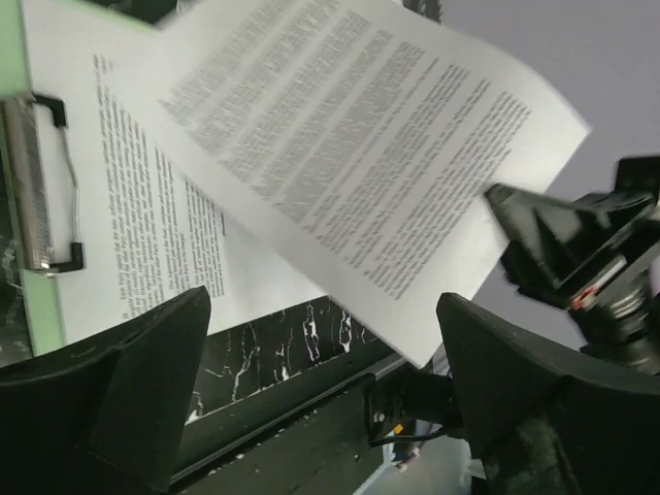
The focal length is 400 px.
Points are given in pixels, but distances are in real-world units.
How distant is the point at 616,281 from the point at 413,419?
1.219 feet

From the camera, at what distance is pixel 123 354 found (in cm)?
8.6

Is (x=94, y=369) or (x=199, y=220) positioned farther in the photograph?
(x=199, y=220)

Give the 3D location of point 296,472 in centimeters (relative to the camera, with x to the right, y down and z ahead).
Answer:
(-3.3, 21.0, 37.8)

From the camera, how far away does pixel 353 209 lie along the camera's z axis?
0.26m

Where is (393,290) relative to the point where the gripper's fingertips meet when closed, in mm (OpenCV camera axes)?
(41, 5, 105)

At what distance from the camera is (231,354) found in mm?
323

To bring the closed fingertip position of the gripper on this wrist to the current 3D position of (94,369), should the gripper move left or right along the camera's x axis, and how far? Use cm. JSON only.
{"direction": "left", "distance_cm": 4.3}

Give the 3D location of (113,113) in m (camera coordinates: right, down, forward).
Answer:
(-0.135, -0.085, 0.247)

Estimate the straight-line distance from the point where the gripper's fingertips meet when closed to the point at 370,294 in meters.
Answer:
0.11

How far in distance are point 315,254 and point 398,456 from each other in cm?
40.5

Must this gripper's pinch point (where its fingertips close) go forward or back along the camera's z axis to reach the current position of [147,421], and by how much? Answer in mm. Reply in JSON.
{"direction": "back", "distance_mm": 50}

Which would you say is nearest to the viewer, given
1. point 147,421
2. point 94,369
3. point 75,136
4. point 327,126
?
point 94,369

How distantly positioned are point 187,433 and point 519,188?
0.940 ft

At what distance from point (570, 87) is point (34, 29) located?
2.503 feet

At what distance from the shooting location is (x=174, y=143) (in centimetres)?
27.8

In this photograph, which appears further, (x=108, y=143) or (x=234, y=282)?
(x=234, y=282)

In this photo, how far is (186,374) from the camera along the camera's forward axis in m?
0.12

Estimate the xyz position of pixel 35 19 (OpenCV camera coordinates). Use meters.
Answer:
(-0.160, -0.126, 0.216)

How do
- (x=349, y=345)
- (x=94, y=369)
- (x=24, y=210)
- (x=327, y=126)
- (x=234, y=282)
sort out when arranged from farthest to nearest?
(x=349, y=345) > (x=234, y=282) > (x=327, y=126) > (x=24, y=210) > (x=94, y=369)

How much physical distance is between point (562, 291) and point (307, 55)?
9.60 inches

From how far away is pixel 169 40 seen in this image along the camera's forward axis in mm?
281

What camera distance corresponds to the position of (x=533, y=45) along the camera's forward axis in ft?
2.35

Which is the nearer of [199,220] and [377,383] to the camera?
[199,220]

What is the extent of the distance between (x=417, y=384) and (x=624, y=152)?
1.692 ft

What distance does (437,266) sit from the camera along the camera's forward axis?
257 mm

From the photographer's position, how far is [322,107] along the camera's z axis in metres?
0.28
